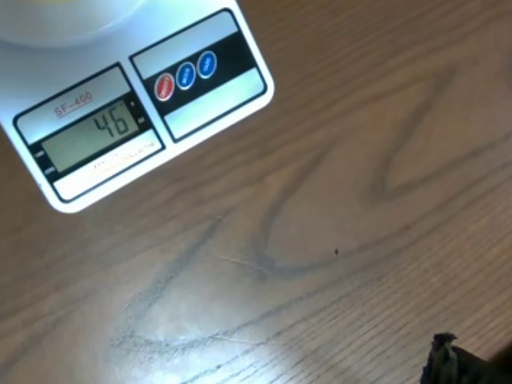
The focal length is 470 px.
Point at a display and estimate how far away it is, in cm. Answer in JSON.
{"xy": [109, 125], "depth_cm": 27.1}
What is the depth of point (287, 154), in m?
0.310
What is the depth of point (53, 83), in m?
0.259
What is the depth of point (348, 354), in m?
0.322
